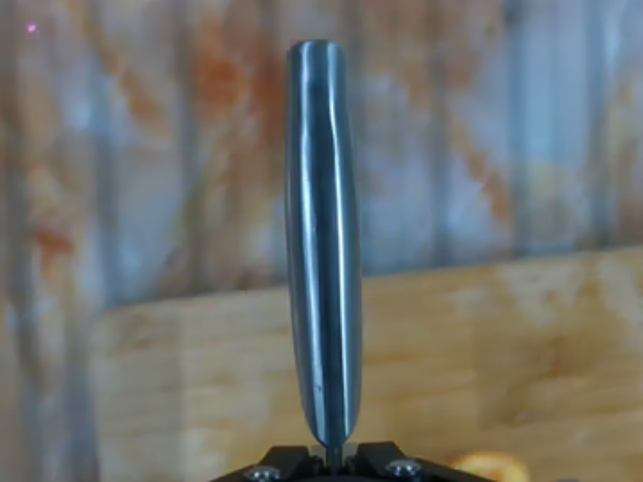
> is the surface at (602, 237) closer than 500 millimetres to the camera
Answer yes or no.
Yes
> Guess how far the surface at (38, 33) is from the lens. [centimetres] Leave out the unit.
38.0
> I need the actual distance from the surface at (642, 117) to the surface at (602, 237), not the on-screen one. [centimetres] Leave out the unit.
6.3
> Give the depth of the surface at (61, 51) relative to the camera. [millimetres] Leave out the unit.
381
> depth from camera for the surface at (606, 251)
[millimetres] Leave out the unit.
392
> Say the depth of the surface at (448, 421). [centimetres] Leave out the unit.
38.9
